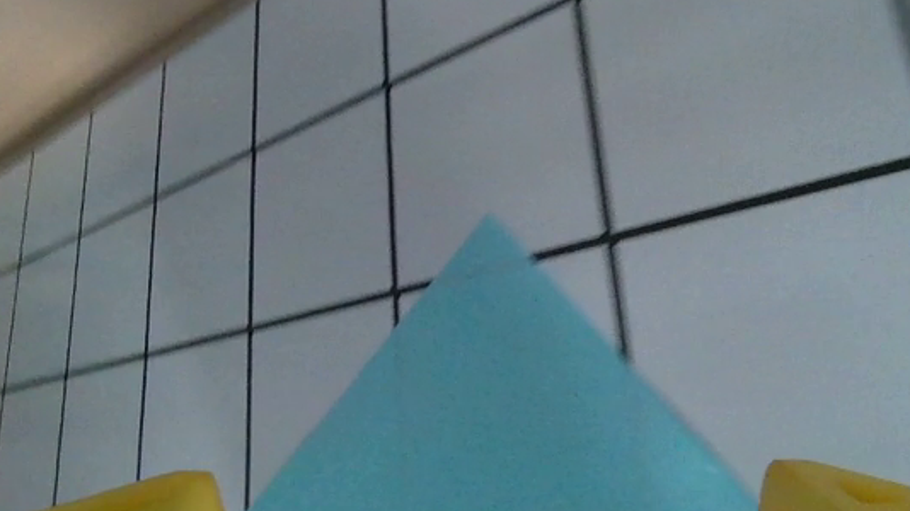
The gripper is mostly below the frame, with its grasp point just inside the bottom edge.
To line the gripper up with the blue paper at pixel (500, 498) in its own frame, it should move 0.008 metres to the right and 0.113 metres down.
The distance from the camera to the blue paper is 0.240 metres.
